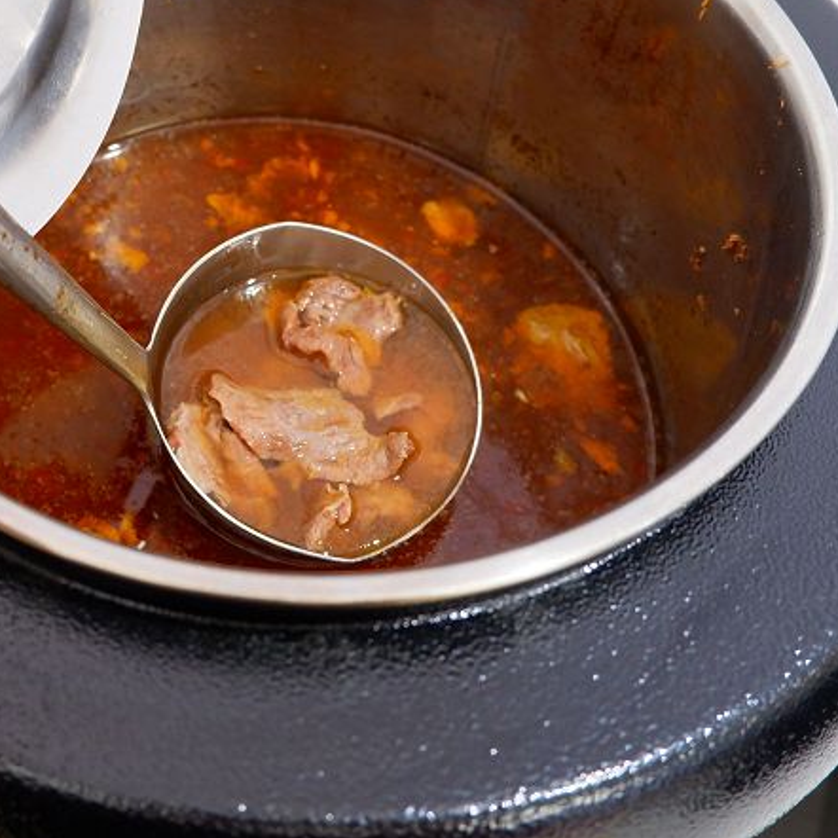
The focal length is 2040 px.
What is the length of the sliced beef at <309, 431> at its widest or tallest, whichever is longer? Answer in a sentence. I'd guess 5.5cm.
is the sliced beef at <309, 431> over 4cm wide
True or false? false
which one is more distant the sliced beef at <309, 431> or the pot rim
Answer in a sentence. The sliced beef is further.
